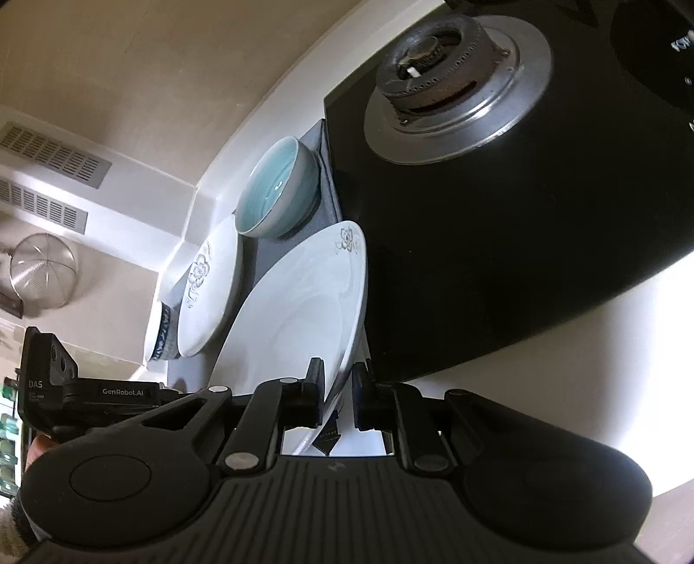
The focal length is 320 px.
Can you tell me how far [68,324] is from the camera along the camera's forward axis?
459mm

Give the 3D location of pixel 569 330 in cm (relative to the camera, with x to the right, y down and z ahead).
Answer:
(11.2, 1.9, 12.7)

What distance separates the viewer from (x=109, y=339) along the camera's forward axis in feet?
1.706

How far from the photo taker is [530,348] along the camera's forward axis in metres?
0.141

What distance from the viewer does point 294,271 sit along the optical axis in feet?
0.730

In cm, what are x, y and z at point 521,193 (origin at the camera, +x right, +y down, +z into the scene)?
(10.8, -5.7, 16.4)

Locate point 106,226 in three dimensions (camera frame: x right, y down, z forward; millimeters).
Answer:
(-462, -126, 509)

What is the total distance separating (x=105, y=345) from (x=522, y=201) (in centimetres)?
68.5

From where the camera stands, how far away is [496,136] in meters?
0.186

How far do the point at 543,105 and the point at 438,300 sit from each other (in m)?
0.156

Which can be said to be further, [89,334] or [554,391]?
[89,334]

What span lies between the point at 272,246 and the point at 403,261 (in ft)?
0.659

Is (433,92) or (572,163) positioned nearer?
(572,163)

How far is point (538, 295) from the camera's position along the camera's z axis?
0.473 ft

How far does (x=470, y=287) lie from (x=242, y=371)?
16.7 cm

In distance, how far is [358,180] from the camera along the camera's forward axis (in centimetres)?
28.8

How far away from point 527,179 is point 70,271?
718mm

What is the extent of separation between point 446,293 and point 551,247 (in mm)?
69

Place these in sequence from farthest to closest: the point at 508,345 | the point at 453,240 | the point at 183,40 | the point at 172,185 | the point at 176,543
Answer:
1. the point at 172,185
2. the point at 183,40
3. the point at 453,240
4. the point at 508,345
5. the point at 176,543

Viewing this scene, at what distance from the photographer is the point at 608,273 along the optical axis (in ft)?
0.382

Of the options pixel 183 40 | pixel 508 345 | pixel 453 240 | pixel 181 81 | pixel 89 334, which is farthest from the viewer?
pixel 89 334

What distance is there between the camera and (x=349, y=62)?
0.401m

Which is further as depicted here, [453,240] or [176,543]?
[453,240]
